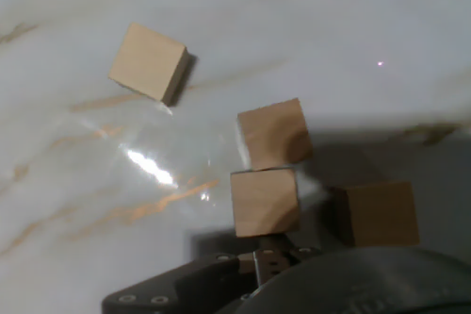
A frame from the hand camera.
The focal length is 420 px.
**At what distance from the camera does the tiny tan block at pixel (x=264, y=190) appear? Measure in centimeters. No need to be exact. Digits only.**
19

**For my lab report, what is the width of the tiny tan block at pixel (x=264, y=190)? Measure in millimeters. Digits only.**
28

